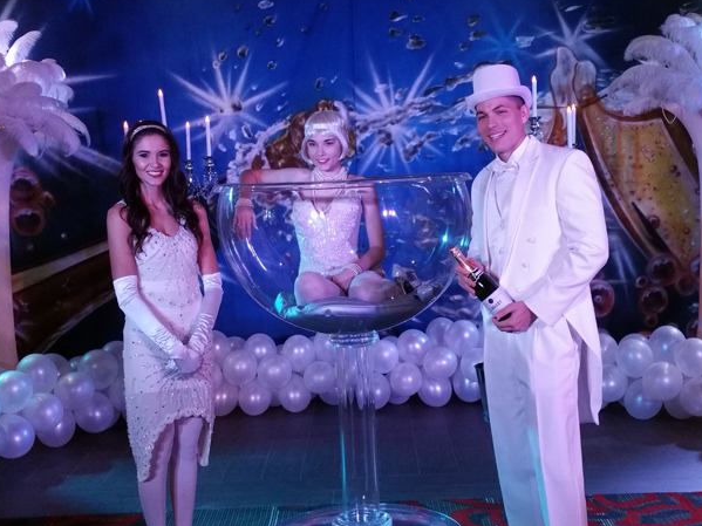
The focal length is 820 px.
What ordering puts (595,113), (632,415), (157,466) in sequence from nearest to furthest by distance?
(157,466) < (632,415) < (595,113)

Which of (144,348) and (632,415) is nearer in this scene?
(144,348)

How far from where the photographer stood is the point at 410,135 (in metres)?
6.48

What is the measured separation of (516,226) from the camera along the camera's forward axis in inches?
111

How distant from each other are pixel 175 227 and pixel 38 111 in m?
2.68

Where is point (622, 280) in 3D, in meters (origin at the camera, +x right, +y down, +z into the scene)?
(2.15, 0.14, 6.47)

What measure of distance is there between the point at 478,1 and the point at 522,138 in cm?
383

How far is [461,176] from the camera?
2.67 meters

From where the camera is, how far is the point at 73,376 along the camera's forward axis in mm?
5132

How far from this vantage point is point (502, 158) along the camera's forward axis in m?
2.94

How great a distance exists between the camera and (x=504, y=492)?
3090mm

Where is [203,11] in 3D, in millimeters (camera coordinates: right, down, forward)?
(-1151, -1965, 6422)

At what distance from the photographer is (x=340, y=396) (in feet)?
10.3

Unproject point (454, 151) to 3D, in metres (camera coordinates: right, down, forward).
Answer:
(0.81, -0.88, 6.48)

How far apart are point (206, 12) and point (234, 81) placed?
0.57 meters

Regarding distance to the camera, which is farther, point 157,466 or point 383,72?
point 383,72

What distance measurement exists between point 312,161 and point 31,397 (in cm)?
278

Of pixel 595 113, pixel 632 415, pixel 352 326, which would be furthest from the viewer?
pixel 595 113

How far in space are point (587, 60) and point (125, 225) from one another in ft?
14.4

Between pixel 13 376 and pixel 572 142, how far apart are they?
11.1 ft

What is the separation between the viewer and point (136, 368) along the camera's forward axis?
3161mm

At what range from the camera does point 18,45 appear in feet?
18.4
